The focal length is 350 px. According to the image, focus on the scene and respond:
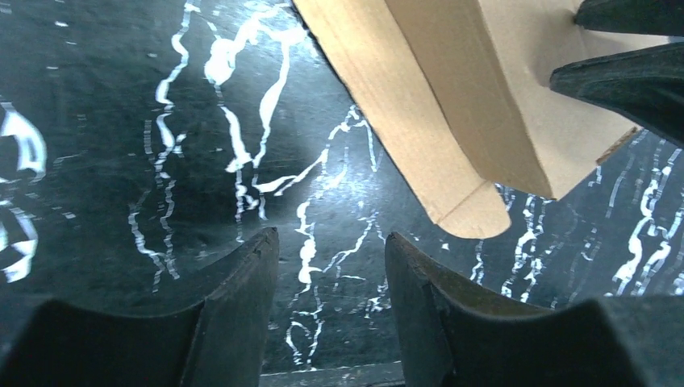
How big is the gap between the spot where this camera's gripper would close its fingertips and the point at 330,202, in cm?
5.3

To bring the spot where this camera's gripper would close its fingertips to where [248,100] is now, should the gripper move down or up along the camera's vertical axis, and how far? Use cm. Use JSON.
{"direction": "up", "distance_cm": 6.4}

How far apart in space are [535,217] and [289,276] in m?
0.186

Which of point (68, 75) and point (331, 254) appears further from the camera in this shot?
point (331, 254)

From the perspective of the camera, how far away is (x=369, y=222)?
8.39 inches

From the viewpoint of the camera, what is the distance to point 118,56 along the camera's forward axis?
0.480ft

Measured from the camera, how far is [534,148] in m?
0.170

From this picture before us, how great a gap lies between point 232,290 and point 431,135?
15.6cm

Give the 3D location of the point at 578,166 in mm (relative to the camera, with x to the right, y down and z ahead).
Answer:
(130, -16, 184)

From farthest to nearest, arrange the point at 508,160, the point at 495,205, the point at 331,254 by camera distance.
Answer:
the point at 495,205 → the point at 331,254 → the point at 508,160

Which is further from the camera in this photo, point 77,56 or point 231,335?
point 77,56

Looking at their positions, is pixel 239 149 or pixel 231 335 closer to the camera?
pixel 231 335

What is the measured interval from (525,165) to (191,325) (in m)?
0.180

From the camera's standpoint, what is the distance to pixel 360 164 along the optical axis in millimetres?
199

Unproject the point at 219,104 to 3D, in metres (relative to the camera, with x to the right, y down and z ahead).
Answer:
(-0.055, -0.044, 0.165)

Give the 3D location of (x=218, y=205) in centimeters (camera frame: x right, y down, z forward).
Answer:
(-6.1, 0.4, 18.0)

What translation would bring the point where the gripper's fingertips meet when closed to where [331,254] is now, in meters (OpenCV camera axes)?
(0.000, 0.017, 0.062)

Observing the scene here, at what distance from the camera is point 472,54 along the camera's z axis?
0.511 feet

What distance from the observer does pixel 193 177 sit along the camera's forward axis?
17.2cm

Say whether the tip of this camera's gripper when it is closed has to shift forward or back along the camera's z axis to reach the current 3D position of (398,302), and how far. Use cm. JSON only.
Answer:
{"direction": "back", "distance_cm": 2.9}

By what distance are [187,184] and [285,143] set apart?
0.052 m

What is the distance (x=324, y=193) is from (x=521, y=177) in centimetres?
11.0

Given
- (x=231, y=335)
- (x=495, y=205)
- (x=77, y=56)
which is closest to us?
(x=231, y=335)

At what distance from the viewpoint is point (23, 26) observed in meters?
0.134

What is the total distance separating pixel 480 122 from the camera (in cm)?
18.5

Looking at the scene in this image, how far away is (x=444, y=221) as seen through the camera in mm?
231

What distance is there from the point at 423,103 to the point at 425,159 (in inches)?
1.31
